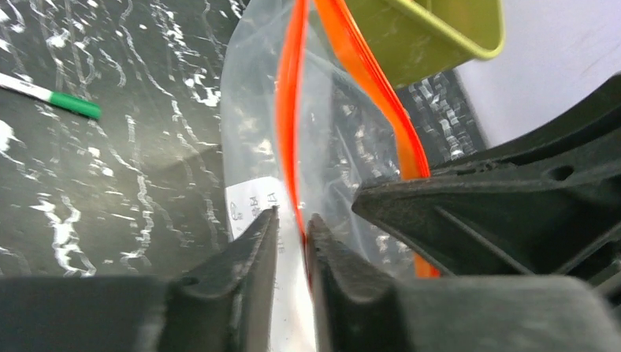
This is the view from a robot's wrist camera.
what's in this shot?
A black gripper is at a clear plastic bag with orange edging, with a capped marker and part of a green container nearby on a marble-look surface.

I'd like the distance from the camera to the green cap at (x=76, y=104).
29.1 centimeters

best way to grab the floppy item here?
Pinch one orange edge gently.

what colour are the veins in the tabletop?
They're white.

